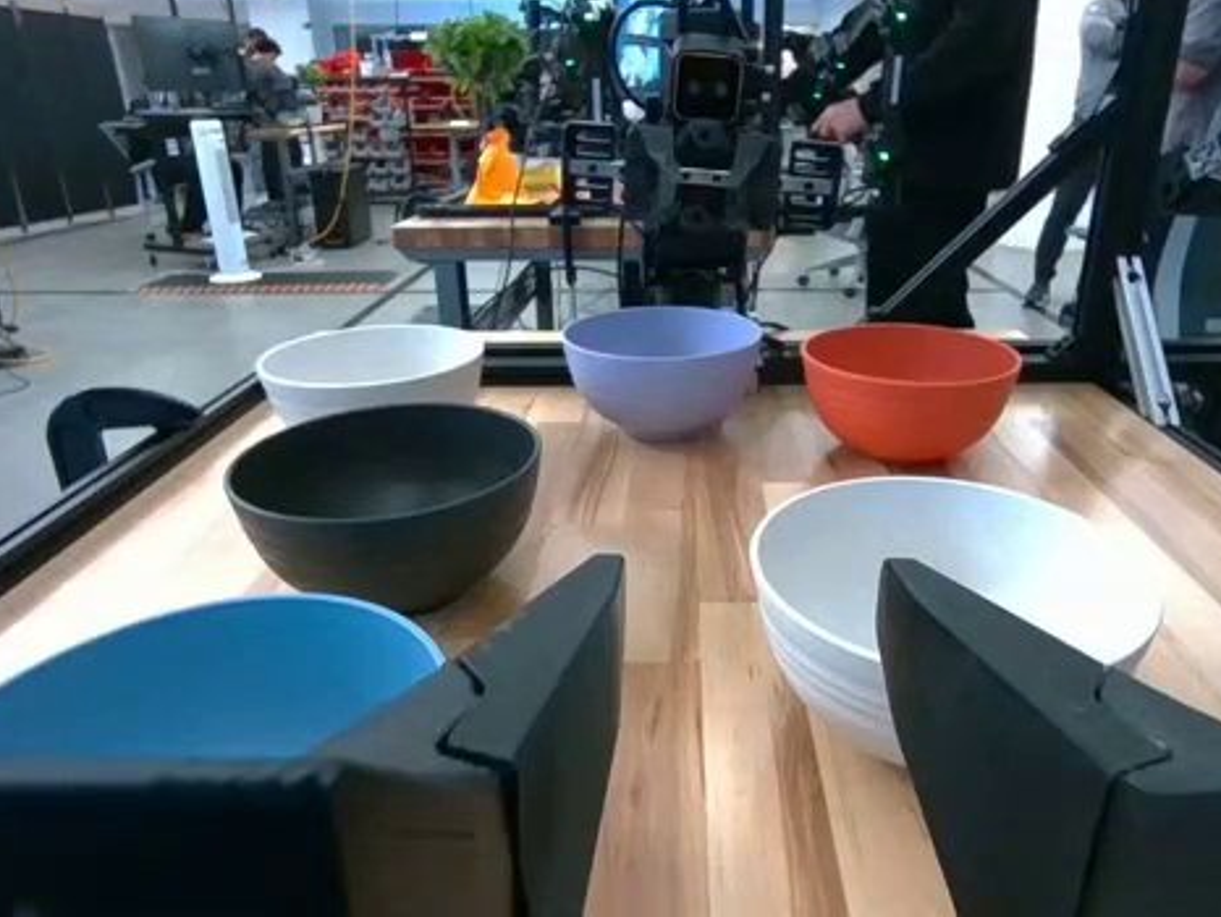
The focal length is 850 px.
Q1. Give the horizontal direction the black bowl at 383,493 has to move in to be centred in the image.
A1. Right

Q2. Toward which side of the frame must the black bowl at 383,493 be moved to get to the lavender bowl at 664,362? Say left or right.
A2. Right

Q3. Is the gripper opening of 2.5 inches wide enough to fit around the lavender bowl at 664,362? Reply YES or NO.
A3. NO

